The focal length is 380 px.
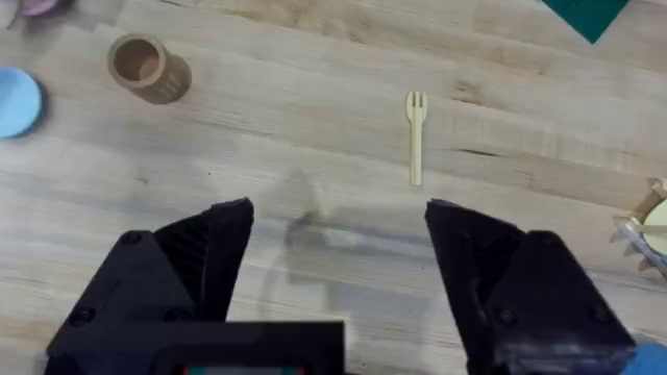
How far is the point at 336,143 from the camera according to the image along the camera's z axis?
0.445 meters

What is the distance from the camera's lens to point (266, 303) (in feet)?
1.395

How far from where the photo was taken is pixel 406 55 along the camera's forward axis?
1.509 ft

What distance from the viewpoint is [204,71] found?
44.1 cm

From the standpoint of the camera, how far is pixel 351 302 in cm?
43.2

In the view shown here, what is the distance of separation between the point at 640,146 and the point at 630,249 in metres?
0.129

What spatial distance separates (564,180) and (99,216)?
540 mm

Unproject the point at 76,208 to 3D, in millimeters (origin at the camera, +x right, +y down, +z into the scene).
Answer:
(-287, 29, 419)

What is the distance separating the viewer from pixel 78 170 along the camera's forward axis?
0.422 meters

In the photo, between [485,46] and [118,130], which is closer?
[118,130]

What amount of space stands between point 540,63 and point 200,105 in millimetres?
414

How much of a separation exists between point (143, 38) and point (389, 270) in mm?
358

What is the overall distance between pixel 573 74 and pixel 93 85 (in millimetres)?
572

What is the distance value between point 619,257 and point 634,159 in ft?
0.402

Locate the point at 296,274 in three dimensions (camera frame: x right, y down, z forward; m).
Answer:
(-0.047, 0.104, 0.430)

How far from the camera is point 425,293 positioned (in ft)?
1.441

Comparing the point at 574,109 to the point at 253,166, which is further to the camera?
the point at 574,109

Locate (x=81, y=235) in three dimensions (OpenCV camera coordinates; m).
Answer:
(-0.280, 0.059, 0.417)

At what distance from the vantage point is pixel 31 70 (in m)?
0.427

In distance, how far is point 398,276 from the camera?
17.26 inches

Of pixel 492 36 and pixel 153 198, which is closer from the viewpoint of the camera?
pixel 153 198
